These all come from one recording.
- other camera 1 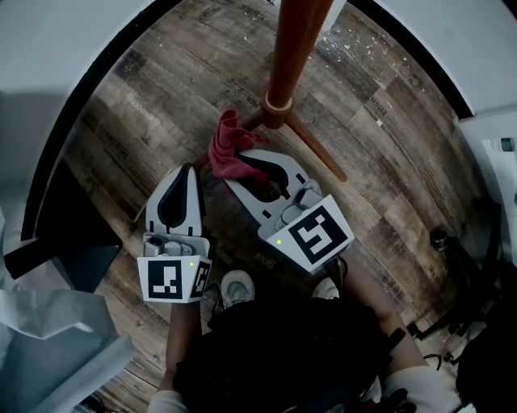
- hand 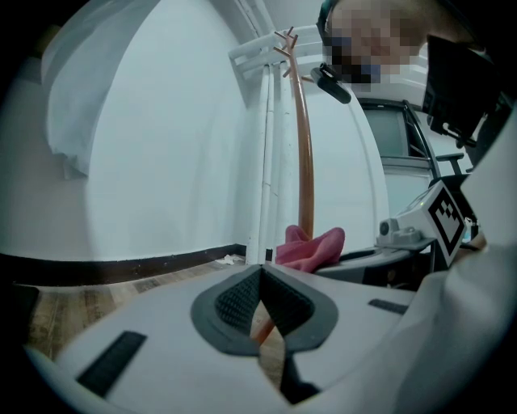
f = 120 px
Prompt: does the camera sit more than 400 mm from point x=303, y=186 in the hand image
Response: No.

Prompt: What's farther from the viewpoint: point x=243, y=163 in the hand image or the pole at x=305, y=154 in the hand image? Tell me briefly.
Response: That would be point x=243, y=163 in the hand image.

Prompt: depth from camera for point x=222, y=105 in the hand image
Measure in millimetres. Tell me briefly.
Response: Roughly 805 mm.

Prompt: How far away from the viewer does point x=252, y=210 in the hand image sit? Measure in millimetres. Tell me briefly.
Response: 707 mm.

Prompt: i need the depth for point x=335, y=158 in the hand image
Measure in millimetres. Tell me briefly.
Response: Looks like 755 mm.

